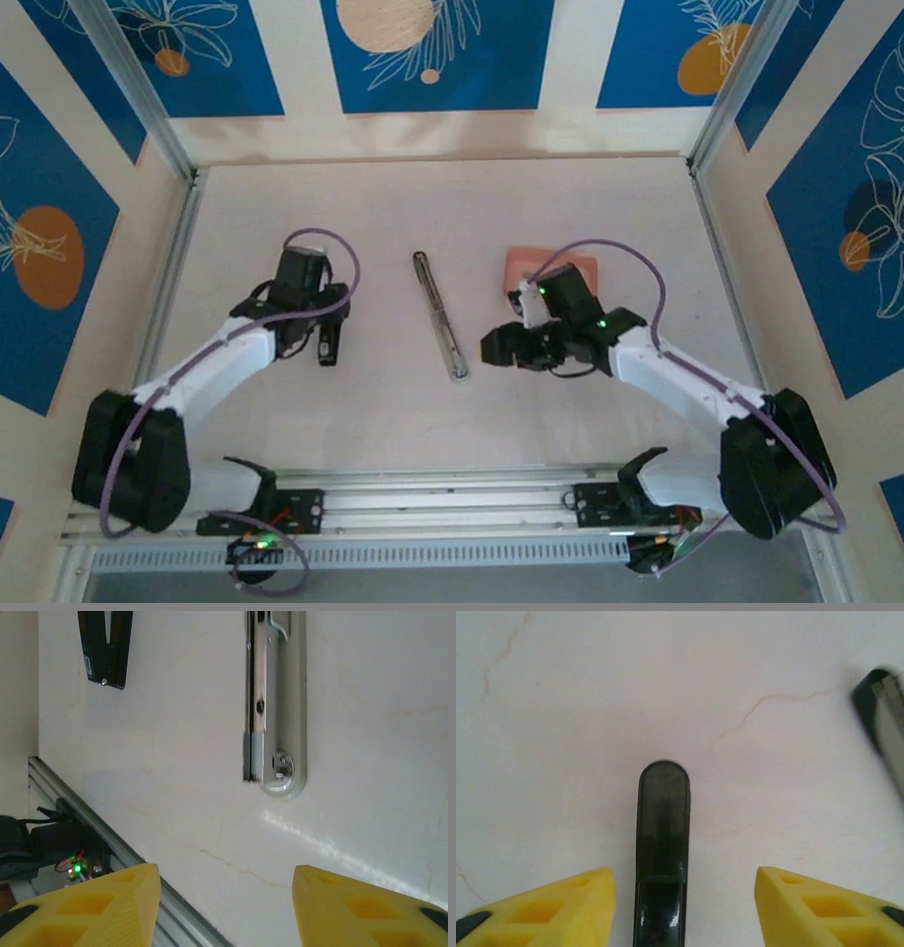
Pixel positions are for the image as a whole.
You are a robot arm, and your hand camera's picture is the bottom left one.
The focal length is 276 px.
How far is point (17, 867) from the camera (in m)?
0.364
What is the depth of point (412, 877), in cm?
14.7
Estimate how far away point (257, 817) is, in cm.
21.3
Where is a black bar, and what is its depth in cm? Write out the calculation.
Location: (106, 646)
Edge pixels: (83, 650), (128, 650)
Span in the image = 128 − 83 = 45 px
Actual span ≈ 4.7 cm
Distance from the camera = focal length × actual span ÷ span in the image = 276 × 4.7 ÷ 45 = 28.8 cm
